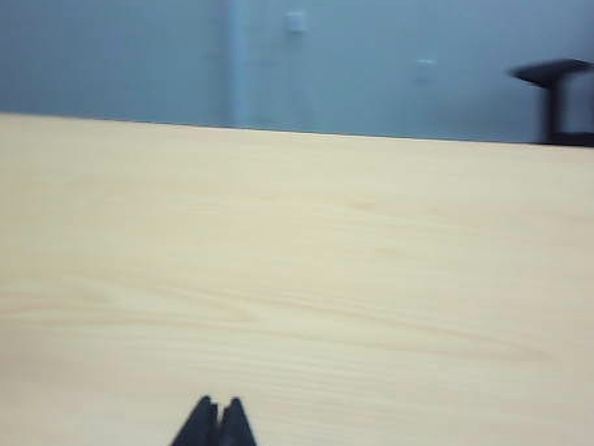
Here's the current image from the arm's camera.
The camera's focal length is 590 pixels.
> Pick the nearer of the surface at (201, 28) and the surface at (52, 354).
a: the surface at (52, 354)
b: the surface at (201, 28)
a
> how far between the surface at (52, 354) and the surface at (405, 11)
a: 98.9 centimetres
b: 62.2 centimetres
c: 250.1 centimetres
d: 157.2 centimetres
d
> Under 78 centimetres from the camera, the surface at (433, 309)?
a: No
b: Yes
b
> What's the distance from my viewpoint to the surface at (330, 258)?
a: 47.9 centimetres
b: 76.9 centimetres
a
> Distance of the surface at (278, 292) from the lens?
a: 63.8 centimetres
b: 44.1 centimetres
b
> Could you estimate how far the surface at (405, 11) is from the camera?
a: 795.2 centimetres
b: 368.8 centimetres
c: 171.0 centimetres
c
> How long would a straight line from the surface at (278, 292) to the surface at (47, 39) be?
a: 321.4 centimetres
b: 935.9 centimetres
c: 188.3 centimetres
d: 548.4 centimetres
c
